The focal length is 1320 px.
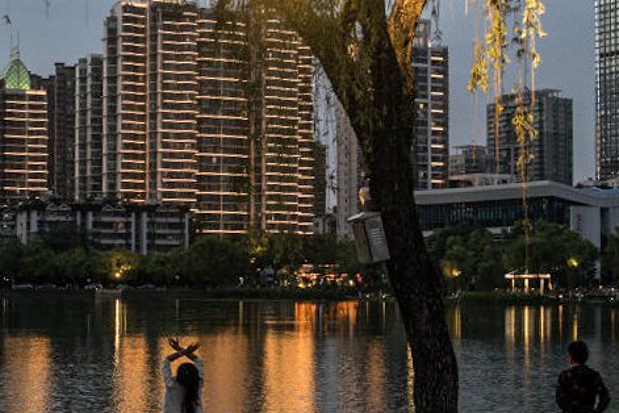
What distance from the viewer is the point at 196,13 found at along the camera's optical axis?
13782mm

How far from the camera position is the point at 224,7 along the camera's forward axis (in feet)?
41.2

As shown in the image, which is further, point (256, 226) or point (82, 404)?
point (82, 404)

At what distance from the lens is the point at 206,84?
1403cm

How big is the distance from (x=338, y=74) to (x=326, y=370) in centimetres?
3724

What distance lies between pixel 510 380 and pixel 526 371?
4020 mm

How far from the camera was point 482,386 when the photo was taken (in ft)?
141

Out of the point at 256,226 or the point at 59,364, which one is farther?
the point at 59,364

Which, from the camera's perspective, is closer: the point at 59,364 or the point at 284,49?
the point at 284,49

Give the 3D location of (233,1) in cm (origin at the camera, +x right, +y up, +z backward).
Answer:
(-73, 195, -1252)

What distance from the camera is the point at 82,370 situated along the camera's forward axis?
48666mm

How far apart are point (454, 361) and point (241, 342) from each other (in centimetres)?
5420

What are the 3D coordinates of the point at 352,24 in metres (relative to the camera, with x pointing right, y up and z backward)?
(0.41, 1.72, -12.48)

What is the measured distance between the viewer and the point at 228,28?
1280 cm

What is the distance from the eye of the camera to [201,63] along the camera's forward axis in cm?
1447

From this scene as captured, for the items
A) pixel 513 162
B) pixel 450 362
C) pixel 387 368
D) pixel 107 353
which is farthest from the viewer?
pixel 107 353

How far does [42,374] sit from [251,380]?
7.99m

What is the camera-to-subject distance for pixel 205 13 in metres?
13.1

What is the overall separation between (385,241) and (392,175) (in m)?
0.62

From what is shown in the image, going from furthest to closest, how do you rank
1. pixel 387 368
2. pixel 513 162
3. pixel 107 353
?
pixel 107 353
pixel 387 368
pixel 513 162

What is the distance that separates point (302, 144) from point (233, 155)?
3.36 ft

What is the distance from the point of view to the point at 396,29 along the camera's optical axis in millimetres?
13036

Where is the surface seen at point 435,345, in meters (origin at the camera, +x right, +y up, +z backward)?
(1.17, -1.29, -12.44)
